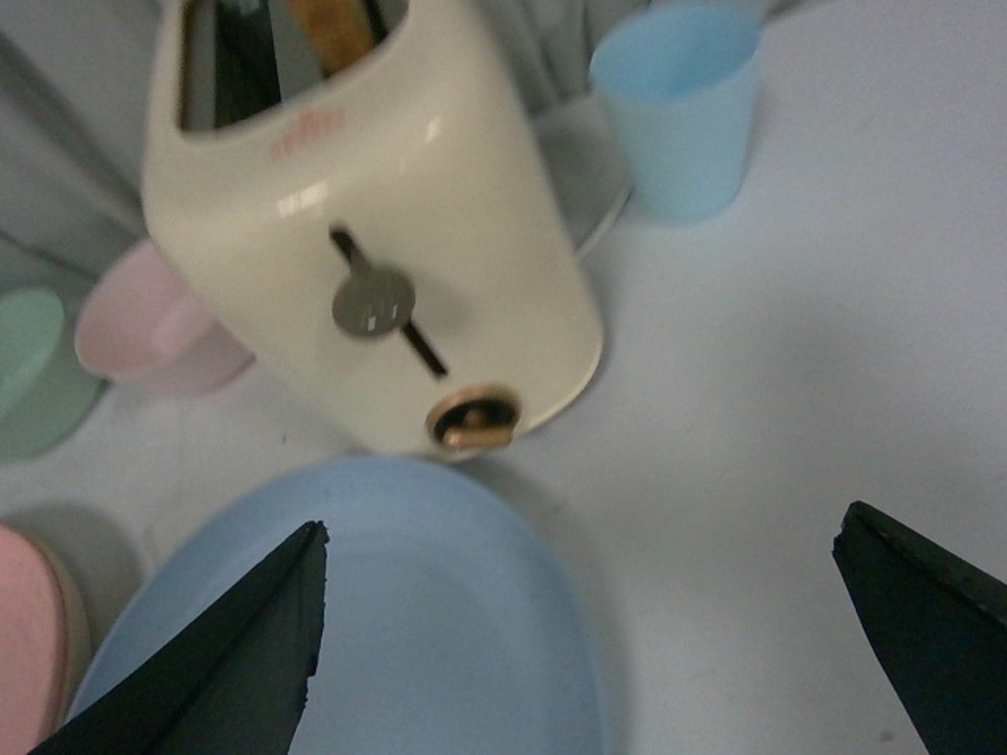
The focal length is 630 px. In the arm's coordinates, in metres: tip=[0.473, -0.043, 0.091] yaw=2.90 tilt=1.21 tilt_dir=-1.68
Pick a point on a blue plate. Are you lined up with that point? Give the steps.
Blue plate: at (457, 644)
Spot straight below the gripper: (667, 720)
Error right in the image ≈ -0.080 m
Error up in the image ≈ 0.031 m
Image right, in the arm's axes = (cos(yaw), sin(yaw)) = (cos(2.90), sin(2.90)) = (-0.971, 0.239)
Image up, in the arm's axes = (-sin(yaw), cos(yaw)) = (-0.239, -0.971)
Move = error right × image right + error up × image up = -0.080 × (-0.971, 0.239) + 0.031 × (-0.239, -0.971) = (0.070, -0.049) m
Target = tip + move = (0.473, -0.043) + (0.070, -0.049) = (0.543, -0.092) m
Distance to move = √(0.070² + (-0.049)²) = 0.085 m
Lined up (within 0.02 m)? 0.085 ≥ 0.02, so no
